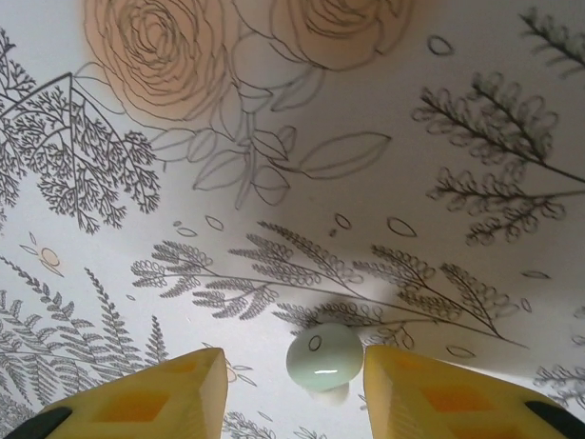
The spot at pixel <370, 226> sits 8.5cm from the camera.
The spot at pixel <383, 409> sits 7.7cm from the camera.
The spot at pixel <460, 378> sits 7.2cm from the camera.
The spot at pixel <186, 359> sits 8.3cm from the camera.
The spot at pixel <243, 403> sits 13.0cm from the camera.
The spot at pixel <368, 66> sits 7.1cm from the camera.
